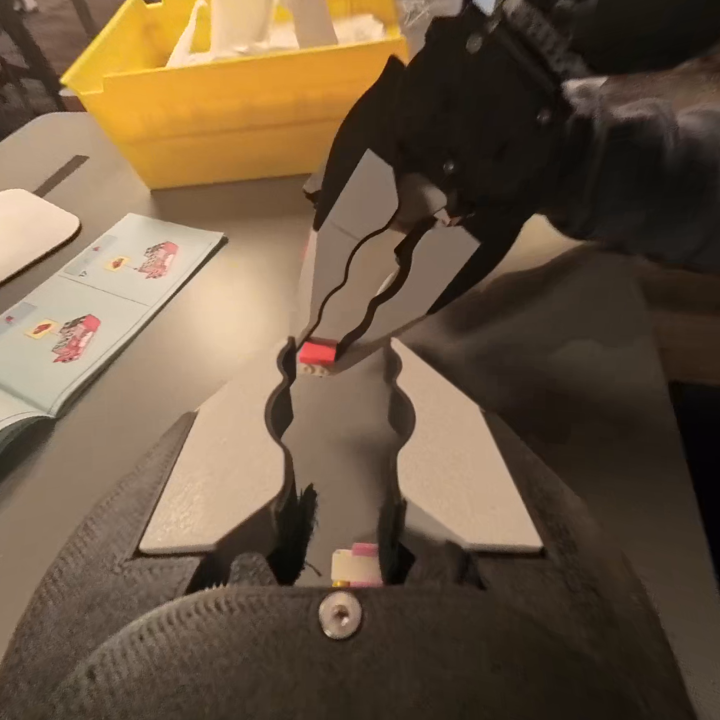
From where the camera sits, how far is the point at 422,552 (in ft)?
0.232

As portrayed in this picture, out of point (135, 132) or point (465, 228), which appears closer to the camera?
point (465, 228)

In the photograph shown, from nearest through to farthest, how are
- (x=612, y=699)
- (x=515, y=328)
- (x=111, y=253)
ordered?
(x=612, y=699) → (x=515, y=328) → (x=111, y=253)

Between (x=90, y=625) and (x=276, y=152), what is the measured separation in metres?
0.385

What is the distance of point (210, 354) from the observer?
0.243 meters

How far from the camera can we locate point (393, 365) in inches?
4.94

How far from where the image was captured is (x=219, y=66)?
0.281 metres

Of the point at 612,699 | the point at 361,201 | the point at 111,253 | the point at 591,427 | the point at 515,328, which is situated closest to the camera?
the point at 612,699

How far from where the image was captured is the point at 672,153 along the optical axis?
188 mm

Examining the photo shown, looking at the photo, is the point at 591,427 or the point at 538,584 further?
the point at 591,427

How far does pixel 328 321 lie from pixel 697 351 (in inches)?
47.93

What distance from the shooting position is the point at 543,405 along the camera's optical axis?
0.677ft

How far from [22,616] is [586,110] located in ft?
1.208

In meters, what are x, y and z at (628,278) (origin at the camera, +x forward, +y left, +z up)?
(0.258, -0.187, 0.056)

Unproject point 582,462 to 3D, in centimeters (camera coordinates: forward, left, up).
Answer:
(18.6, -11.6, -5.4)

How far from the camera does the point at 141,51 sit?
392 millimetres

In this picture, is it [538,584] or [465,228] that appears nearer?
[538,584]

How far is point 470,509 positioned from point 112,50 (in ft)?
1.657

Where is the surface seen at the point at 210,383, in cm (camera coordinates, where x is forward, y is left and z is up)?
(22.9, 10.1, -1.6)

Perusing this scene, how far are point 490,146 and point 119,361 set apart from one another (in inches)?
10.30

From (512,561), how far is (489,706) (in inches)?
0.94

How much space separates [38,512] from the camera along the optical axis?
7.29 inches

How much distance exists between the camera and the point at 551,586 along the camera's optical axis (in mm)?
57
